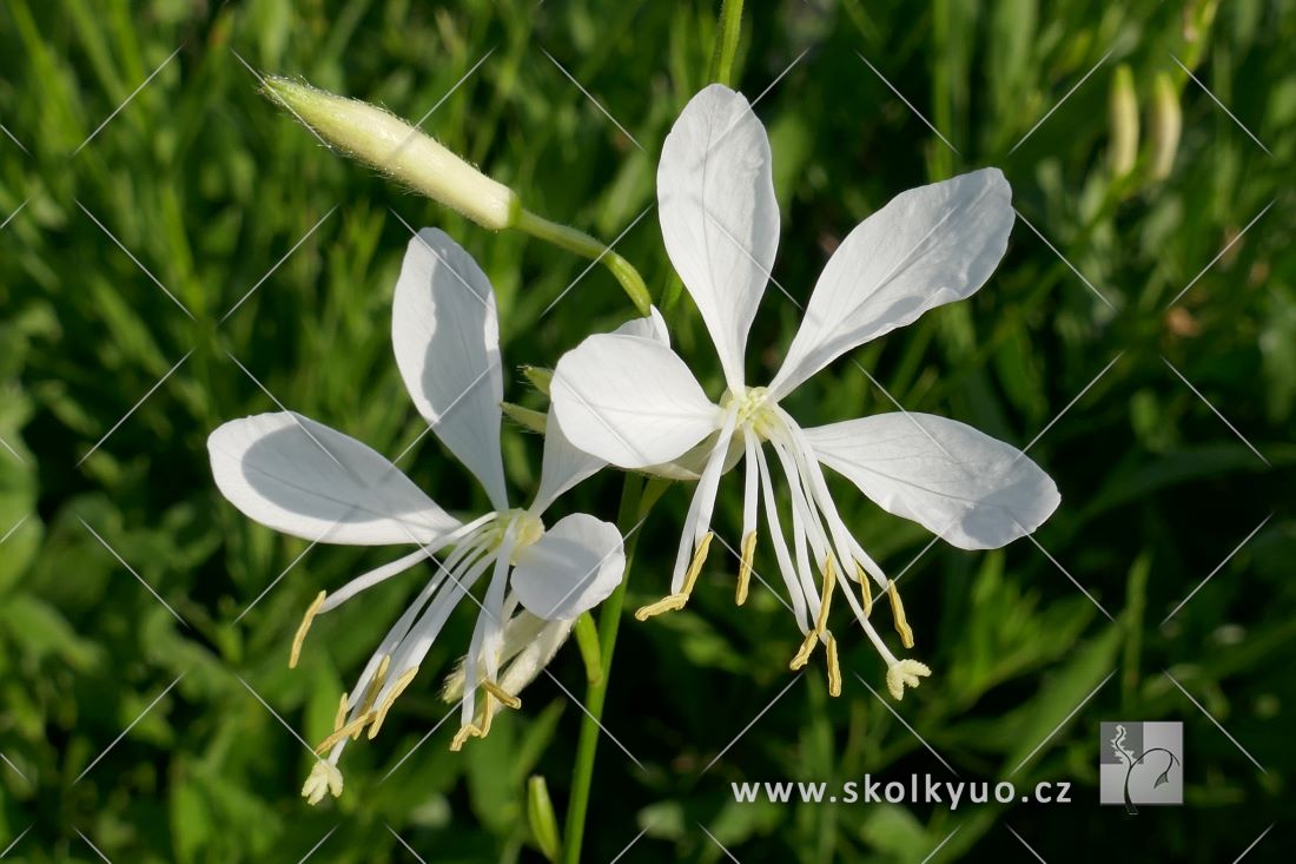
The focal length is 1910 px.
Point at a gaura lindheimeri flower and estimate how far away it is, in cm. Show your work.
Pixel: (837, 320)
Endpoints: (696, 96), (914, 683)
Size in the image = sqrt((914 - 696)**2 + (683 - 96)**2) = 626 px
Real size ~ 4.1 cm
Distance from the camera = focal length * real size / size in the image = 1910 * 4.1 / 626 = 12.5 cm
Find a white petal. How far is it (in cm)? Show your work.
Pixel: (720, 215)
Endpoints: (712, 85), (733, 388)
Size in the image = sqrt((733 - 712)**2 + (388 - 85)**2) = 304 px
Real size ~ 2.0 cm
Distance from the camera = focal length * real size / size in the image = 1910 * 2.0 / 304 = 12.6 cm
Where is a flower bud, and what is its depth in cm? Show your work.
Pixel: (397, 151)
Endpoints: (264, 80), (514, 216)
Size in the image = sqrt((514 - 264)**2 + (216 - 80)**2) = 285 px
Real size ~ 1.8 cm
Distance from the camera = focal length * real size / size in the image = 1910 * 1.8 / 285 = 12.1 cm
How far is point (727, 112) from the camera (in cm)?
12.0
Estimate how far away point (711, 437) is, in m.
0.125
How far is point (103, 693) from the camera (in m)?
0.188
